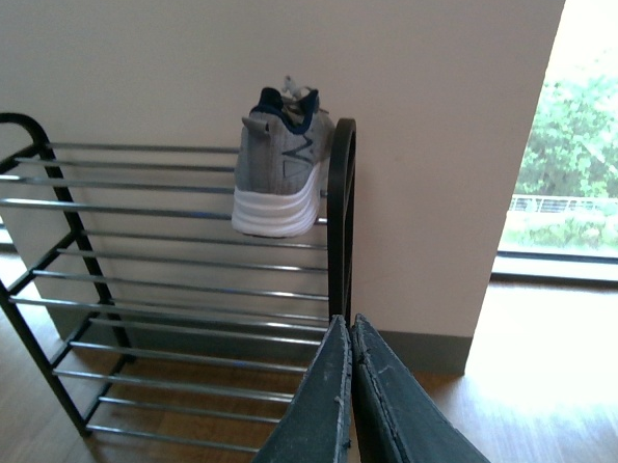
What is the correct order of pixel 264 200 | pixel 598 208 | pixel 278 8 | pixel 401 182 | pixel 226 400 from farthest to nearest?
pixel 598 208 > pixel 226 400 > pixel 401 182 > pixel 278 8 > pixel 264 200

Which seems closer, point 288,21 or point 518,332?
point 288,21

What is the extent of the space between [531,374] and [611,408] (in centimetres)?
14.8

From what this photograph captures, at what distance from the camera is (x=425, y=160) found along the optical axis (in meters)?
0.59

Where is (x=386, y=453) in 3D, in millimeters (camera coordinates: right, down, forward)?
(13, 37, 68)

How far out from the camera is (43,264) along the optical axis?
0.66 metres

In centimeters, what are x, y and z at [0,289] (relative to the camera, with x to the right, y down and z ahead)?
(-44.2, 8.3, 59.4)

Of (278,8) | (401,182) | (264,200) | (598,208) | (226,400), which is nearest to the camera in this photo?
(264,200)

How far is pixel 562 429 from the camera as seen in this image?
2.497ft

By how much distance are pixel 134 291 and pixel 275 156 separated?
0.61 m

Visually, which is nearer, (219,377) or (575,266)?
(219,377)

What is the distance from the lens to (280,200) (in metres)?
0.37

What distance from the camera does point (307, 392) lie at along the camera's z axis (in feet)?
0.23

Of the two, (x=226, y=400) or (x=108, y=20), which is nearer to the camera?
(x=108, y=20)

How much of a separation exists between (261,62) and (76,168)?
35.5 cm

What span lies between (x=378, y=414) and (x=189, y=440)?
82.5 cm

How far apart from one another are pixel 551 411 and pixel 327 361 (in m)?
0.91

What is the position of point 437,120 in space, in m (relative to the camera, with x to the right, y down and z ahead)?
(0.174, -0.149, 0.555)

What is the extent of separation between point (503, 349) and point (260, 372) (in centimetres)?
54.9

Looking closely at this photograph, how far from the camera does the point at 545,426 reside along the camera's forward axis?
2.516 ft

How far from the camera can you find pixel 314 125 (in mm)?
405

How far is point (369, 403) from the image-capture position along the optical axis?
0.08 m

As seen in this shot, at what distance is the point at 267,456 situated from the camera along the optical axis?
0.06 meters
